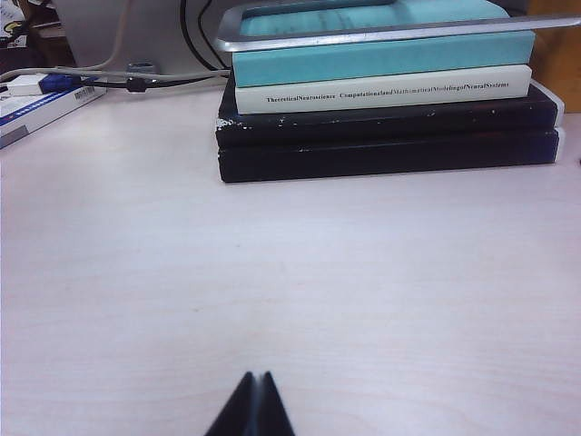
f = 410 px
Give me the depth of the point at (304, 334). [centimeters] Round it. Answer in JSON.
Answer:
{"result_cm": 24}
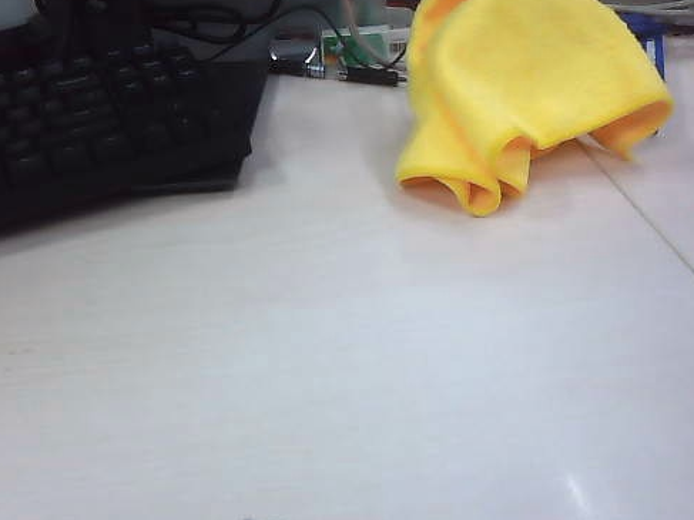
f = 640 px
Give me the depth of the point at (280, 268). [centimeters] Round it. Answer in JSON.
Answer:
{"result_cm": 35}
